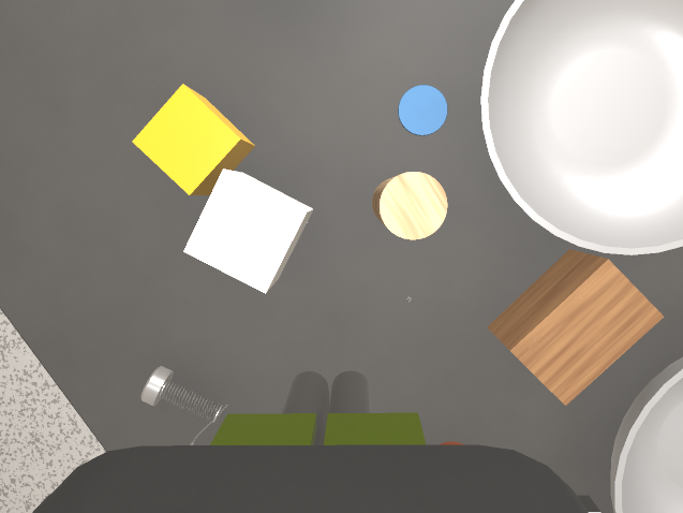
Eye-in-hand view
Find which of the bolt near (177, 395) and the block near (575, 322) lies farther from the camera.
The bolt.
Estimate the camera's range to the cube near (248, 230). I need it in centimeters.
The camera is 21.8cm from the cube near (248, 230).
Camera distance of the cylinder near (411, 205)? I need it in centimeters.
18.4cm.
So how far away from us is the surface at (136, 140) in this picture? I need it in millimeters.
Estimated at 221mm.
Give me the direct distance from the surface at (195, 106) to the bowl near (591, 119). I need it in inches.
approx 7.3in
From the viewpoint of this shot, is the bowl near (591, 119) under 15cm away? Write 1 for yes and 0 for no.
0
